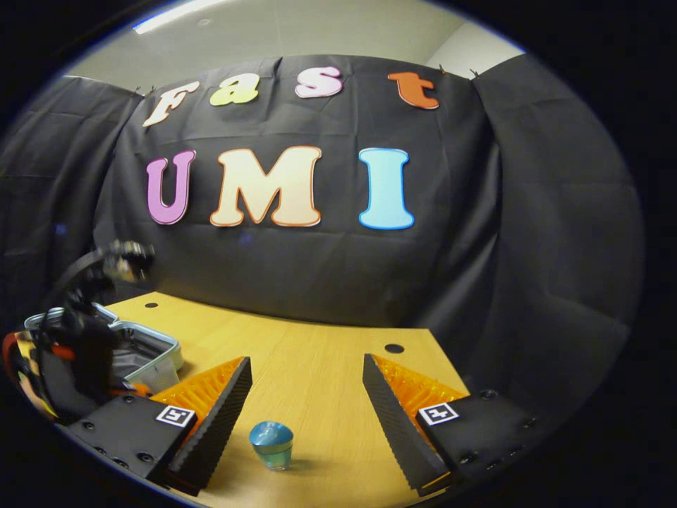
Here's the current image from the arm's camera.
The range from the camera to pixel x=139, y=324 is 36.8 centimetres.
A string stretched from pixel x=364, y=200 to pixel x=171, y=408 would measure 75.4 centimetres.
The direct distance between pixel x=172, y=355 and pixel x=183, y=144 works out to 90.0 centimetres.
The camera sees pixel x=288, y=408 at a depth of 32.2 centimetres.
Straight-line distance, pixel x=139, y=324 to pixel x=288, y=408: 42.4 centimetres.
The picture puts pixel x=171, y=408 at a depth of 5.6 centimetres.
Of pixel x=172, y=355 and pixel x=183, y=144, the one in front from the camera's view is pixel x=172, y=355.
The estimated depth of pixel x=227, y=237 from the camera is 72.4 centimetres.
